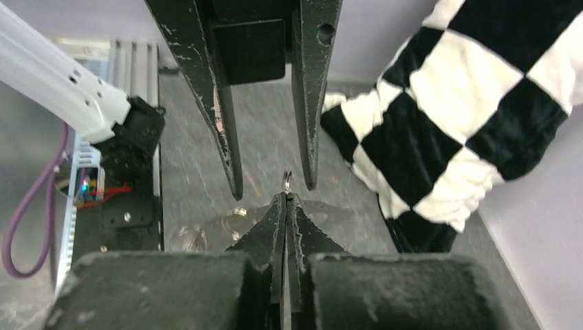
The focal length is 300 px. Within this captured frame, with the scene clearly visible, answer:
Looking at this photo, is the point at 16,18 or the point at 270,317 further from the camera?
the point at 16,18

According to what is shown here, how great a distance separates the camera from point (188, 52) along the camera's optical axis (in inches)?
5.13

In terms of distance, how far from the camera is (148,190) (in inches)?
18.69

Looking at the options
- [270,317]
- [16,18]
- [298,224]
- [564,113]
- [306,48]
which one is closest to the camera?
[270,317]

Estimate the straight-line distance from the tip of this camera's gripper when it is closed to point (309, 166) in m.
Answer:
0.022

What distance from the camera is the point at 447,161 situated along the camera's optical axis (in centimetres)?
51.5

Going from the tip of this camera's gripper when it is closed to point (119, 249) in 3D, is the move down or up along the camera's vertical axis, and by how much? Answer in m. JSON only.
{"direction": "down", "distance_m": 0.104}

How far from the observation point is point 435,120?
0.515 m

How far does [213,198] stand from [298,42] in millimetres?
418

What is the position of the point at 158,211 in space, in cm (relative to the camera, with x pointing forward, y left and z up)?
(47.4, 21.1, -7.3)

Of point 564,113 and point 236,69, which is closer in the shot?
point 236,69

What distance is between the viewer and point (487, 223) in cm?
70.4

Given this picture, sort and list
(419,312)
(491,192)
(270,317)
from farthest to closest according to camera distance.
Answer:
(491,192) > (270,317) > (419,312)

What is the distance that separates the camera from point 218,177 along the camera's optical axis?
53.8 centimetres

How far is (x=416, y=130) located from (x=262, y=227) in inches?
19.36

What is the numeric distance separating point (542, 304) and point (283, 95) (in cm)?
71.6

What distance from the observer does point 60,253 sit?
1.324ft

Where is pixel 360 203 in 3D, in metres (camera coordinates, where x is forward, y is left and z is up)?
(0.612, -0.145, -0.078)

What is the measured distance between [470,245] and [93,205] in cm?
73.3

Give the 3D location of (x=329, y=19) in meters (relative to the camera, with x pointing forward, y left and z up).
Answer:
(0.131, -0.018, 0.065)

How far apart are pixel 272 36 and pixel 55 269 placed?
1.430ft

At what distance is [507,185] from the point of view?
0.682m

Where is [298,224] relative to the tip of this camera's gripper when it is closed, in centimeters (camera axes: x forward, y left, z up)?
(-4.8, -0.4, -0.3)

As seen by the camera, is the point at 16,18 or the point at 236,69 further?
the point at 16,18

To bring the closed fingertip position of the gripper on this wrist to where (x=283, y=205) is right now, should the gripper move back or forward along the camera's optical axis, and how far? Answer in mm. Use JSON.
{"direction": "back", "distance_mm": 24}

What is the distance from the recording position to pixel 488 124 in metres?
0.494

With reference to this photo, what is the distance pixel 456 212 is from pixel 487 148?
13.0 cm
